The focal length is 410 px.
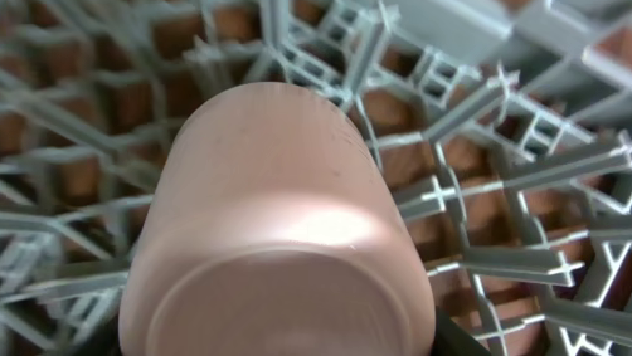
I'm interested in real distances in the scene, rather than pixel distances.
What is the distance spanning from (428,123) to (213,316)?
0.661 ft

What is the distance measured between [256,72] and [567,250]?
209 mm

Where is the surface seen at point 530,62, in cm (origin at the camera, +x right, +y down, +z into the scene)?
(11.3, -6.1, 22.6)

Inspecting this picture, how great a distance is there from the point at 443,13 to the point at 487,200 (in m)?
0.11

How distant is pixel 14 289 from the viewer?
0.21m

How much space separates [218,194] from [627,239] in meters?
0.23

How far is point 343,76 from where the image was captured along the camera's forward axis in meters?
0.24

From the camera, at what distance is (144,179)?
8.93 inches

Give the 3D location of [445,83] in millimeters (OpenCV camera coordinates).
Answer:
(74, -55, 245)

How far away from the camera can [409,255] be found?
7.4cm

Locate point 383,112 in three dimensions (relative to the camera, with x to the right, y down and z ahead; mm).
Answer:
(40, -40, 253)

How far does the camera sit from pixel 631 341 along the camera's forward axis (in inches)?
6.88

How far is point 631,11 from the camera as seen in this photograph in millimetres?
172

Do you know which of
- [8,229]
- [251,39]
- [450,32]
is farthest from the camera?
[251,39]

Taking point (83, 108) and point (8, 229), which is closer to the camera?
point (8, 229)

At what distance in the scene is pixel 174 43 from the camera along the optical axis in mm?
245

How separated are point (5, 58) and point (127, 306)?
0.24 metres

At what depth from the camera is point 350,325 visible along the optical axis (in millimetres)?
70

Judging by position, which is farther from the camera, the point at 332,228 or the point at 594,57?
the point at 594,57

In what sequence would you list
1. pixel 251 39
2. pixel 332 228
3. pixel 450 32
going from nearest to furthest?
pixel 332 228, pixel 450 32, pixel 251 39

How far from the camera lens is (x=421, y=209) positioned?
0.21 metres
